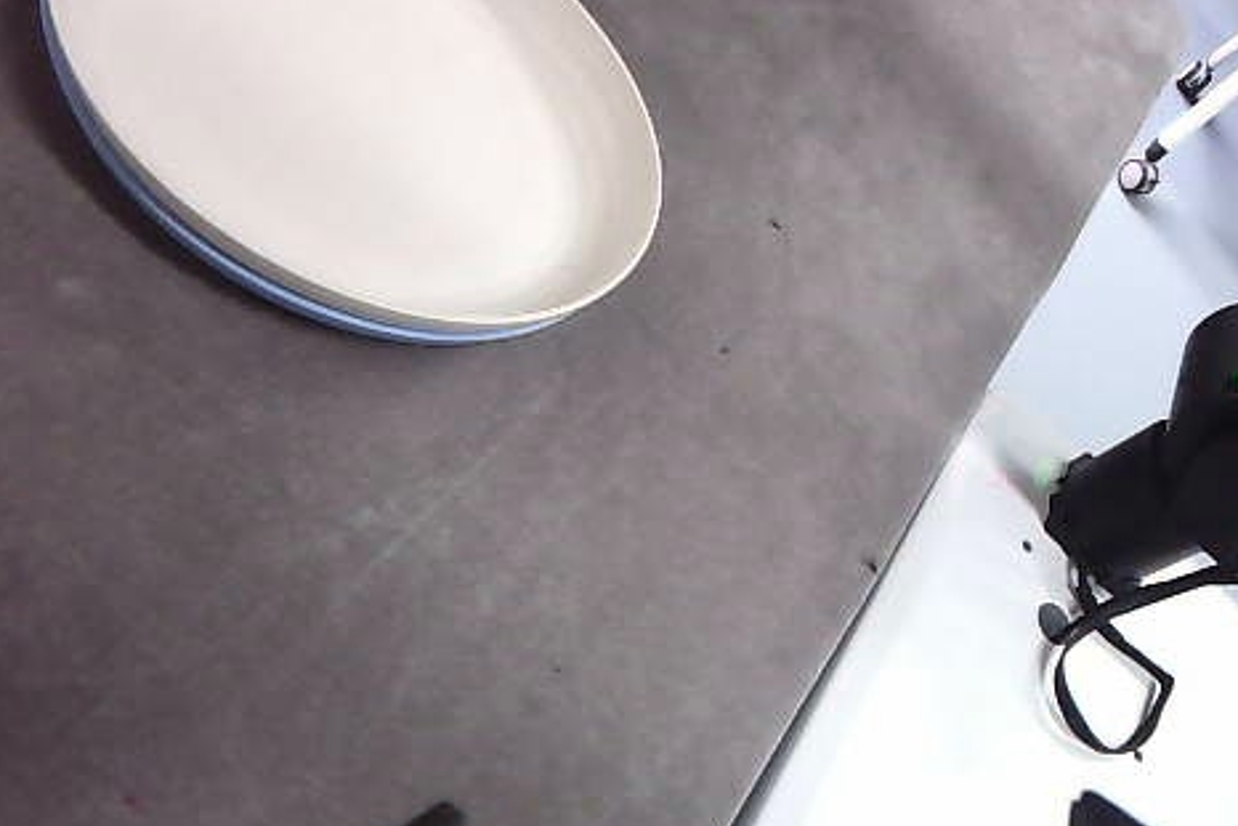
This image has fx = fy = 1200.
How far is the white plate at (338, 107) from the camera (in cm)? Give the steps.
Real span ≈ 20.6 cm
Opposite edges: (78, 124), (652, 124)
Span in pixels = 652 − 78 = 574 px
Depth = focal length × real span ÷ span in pixels = 1200 × 20.6 ÷ 574 = 43.1 cm
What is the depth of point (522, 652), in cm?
38.8
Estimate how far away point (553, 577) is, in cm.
40.5
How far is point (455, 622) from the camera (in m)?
0.38
